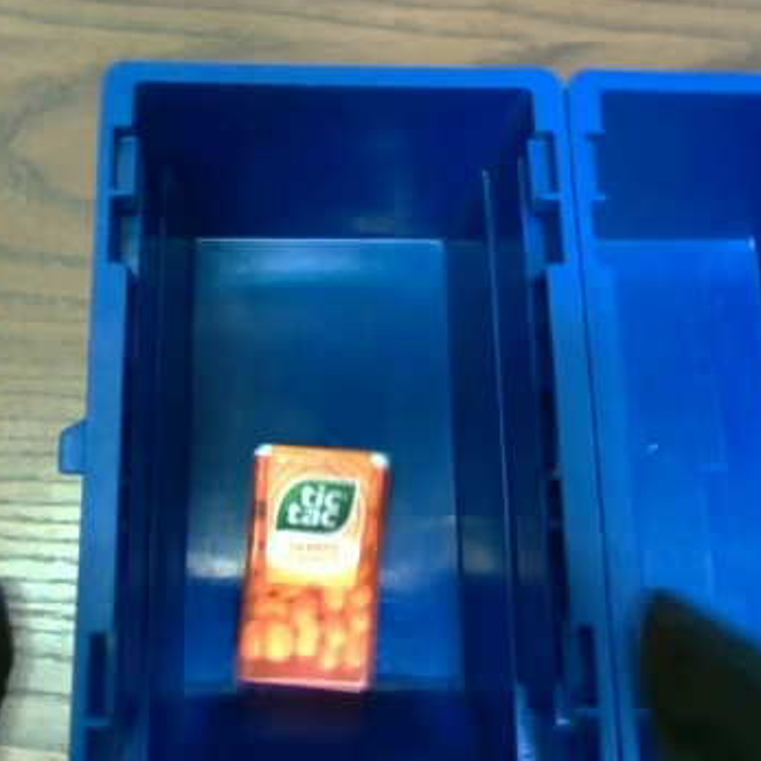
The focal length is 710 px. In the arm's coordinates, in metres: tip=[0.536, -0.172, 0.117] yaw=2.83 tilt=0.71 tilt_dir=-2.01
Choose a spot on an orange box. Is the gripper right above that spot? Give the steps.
Orange box: pixel (332, 534)
Spot straight below the gripper: (294, 591)
Error right in the picture: about 0.009 m
Error up in the picture: about 0.014 m
Picture right, in the arm's axes = (cos(yaw), sin(yaw)) = (cos(2.83), sin(2.83)) = (-0.952, 0.307)
Picture up, in the arm's axes = (-sin(yaw), cos(yaw)) = (-0.307, -0.952)
Move = error right * picture right + error up * picture up = 0.009 * (-0.952, 0.307) + 0.014 * (-0.307, -0.952) = (-0.013, -0.011) m
Goal = tip + move = (0.536, -0.172) + (-0.013, -0.011) = (0.523, -0.183) m
Distance to move = sqrt((-0.013)^2 + (-0.011)^2) = 0.017 m
Lined up (within 0.02 m)? 0.017 < 0.02, so yes
